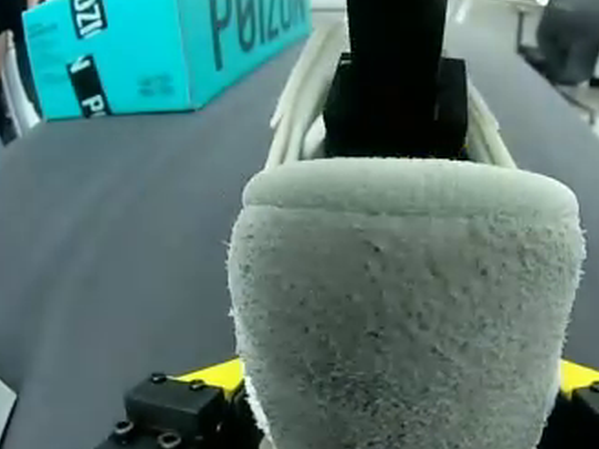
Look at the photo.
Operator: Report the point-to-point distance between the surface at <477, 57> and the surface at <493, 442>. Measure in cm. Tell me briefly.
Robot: They're about 57.7 centimeters apart.
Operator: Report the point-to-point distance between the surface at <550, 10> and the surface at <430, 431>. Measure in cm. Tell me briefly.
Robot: They're about 234.4 centimeters apart.
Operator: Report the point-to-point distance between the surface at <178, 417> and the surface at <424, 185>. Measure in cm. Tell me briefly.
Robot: They're about 6.4 centimeters apart.
